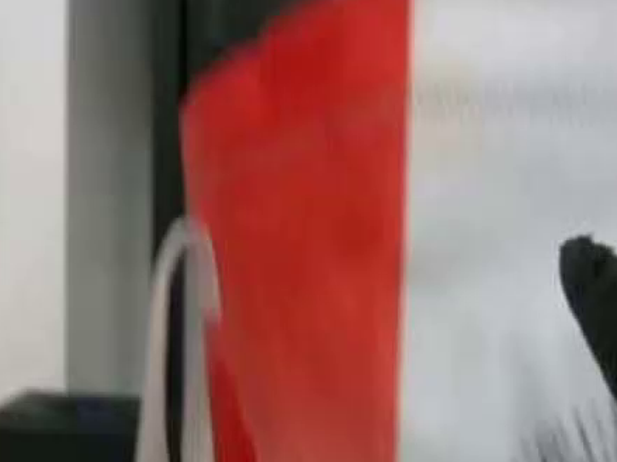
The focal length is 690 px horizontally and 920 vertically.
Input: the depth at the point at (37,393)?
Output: The depth is 31.7 in.
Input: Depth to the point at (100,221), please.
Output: Close to 37.0 in.
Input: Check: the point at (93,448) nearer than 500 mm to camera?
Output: no
